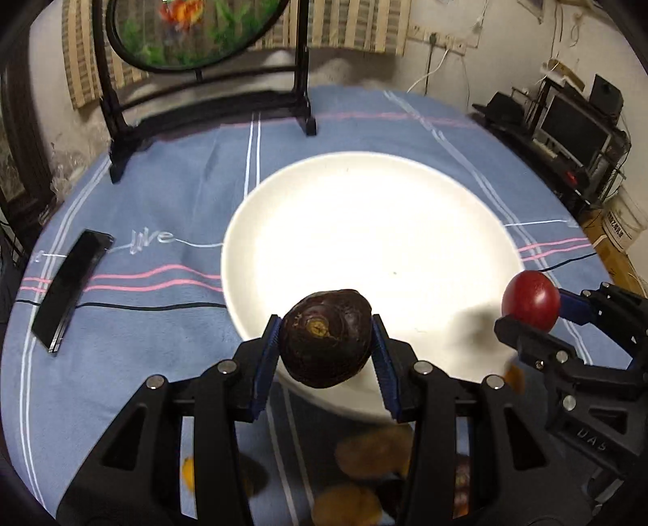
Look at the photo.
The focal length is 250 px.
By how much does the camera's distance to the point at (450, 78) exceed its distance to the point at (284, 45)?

Approx. 187 millimeters.

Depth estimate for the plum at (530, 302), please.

Approx. 98 millimeters.

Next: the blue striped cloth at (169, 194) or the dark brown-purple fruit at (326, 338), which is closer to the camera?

The dark brown-purple fruit.

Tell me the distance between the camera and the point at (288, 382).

Approx. 119 millimeters.

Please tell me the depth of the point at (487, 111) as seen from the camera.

Approx. 862 millimeters.

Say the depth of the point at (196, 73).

Approx. 276 millimeters.

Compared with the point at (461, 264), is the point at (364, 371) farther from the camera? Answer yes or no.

No.

